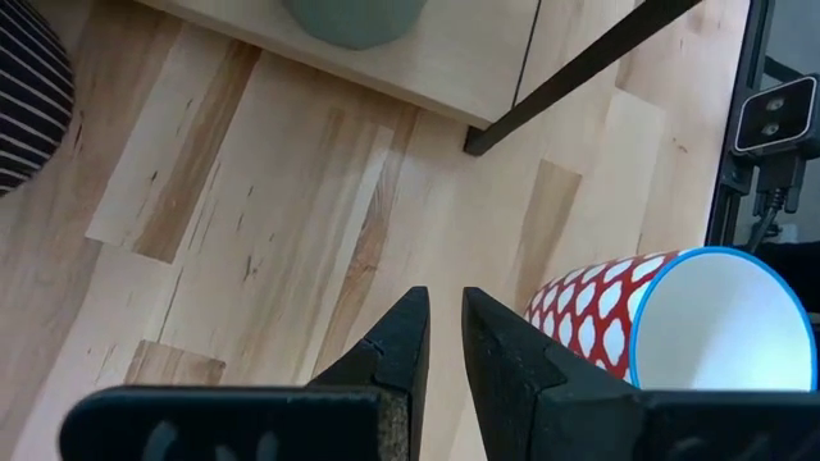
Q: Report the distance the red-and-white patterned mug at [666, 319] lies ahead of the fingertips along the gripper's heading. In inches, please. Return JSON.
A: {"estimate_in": 3.3}
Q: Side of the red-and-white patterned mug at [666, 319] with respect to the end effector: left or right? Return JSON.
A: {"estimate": "right"}
